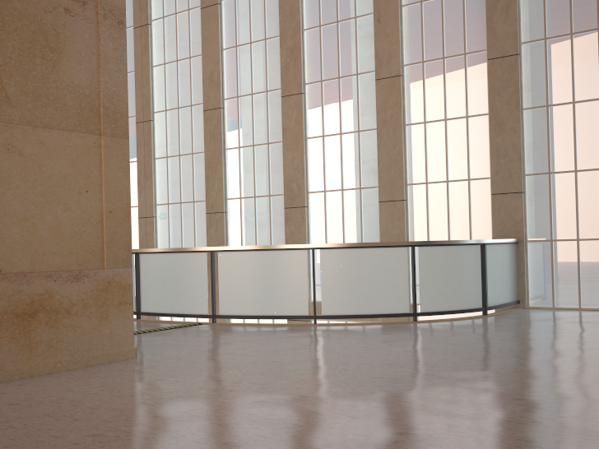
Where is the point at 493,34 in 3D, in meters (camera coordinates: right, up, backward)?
(4.99, 4.89, -19.22)

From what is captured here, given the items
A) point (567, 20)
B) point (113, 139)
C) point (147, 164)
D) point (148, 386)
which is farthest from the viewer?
point (147, 164)

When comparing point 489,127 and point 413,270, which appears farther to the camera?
point 489,127

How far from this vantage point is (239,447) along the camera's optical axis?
618 centimetres

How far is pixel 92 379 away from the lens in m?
9.62

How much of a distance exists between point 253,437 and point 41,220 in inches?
209

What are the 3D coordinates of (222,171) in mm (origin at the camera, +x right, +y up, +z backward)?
(-2578, 1772, -24283)

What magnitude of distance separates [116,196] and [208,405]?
4.60 m

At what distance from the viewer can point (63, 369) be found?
33.9ft

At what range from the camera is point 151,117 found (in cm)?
2624

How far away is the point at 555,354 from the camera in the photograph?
1111cm

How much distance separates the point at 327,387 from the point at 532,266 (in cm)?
1141

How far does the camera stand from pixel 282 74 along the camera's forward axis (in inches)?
904

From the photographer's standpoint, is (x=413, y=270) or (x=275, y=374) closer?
(x=275, y=374)

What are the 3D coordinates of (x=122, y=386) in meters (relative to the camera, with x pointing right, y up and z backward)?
(-2.26, -2.06, -9.11)

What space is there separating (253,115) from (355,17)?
14.9 ft

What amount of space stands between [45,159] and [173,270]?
7.13m

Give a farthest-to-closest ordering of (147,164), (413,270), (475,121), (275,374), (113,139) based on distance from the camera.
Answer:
(147,164) > (475,121) > (413,270) > (113,139) > (275,374)

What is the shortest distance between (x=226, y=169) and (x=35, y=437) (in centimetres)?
1815

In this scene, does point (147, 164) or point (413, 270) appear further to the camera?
point (147, 164)

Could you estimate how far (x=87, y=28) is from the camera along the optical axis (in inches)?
435

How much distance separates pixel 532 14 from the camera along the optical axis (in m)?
18.8

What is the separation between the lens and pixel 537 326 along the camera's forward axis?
48.1ft
